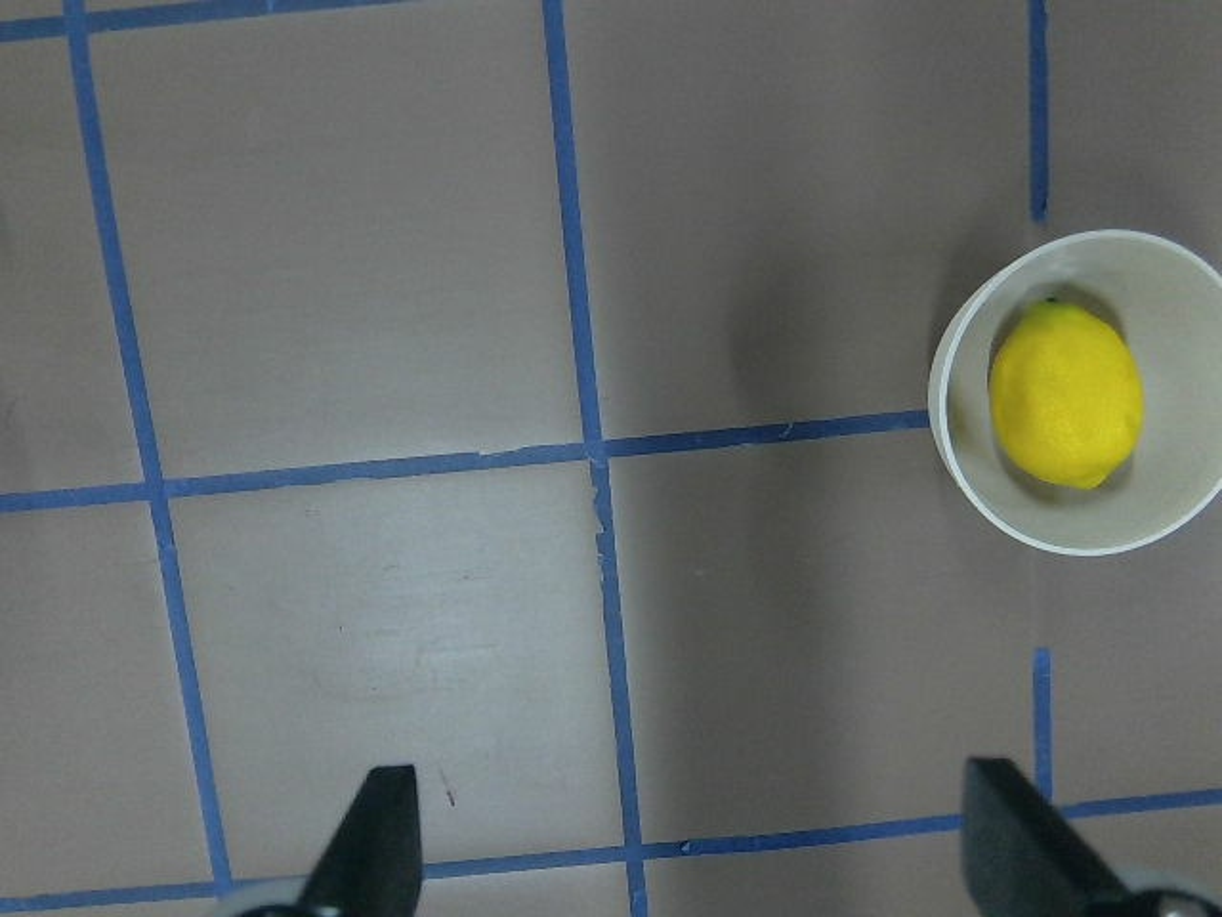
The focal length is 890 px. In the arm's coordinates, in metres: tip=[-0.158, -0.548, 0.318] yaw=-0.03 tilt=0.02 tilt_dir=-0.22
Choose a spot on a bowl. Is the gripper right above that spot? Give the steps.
Bowl: pixel (1138, 281)
Spot straight below the gripper: (632, 498)
Gap right in the picture: about 0.244 m
Gap up in the picture: about 0.107 m
Picture right, in the arm's axes = (cos(yaw), sin(yaw)) = (cos(-0.03), sin(-0.03)) = (1.000, -0.030)
Picture up, in the arm's axes = (-sin(yaw), cos(yaw)) = (0.030, 1.000)
Move = gap right * picture right + gap up * picture up = 0.244 * (1.000, -0.030) + 0.107 * (0.030, 1.000) = (0.247, 0.100) m
Target = tip + move = (-0.158, -0.548) + (0.247, 0.100) = (0.089, -0.448) m
Length of the move = sqrt(0.247^2 + 0.100^2) = 0.266 m
Lined up (within 0.02 m)? 0.266 >= 0.02, so no
